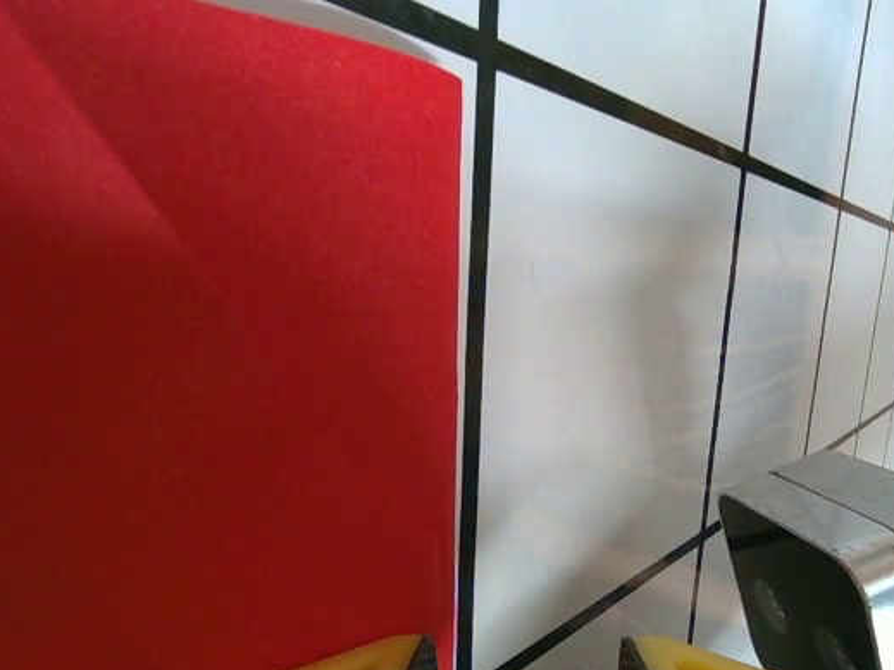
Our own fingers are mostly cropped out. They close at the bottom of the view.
Please state the horizontal and vertical adjustment that aligns the gripper's axis with the red paper located at <216, 190>.
a) left by 3.0 centimetres and up by 6.3 centimetres
b) right by 3.0 centimetres and down by 6.3 centimetres
c) left by 3.0 centimetres and down by 6.3 centimetres
d) right by 3.0 centimetres and up by 6.3 centimetres
a) left by 3.0 centimetres and up by 6.3 centimetres
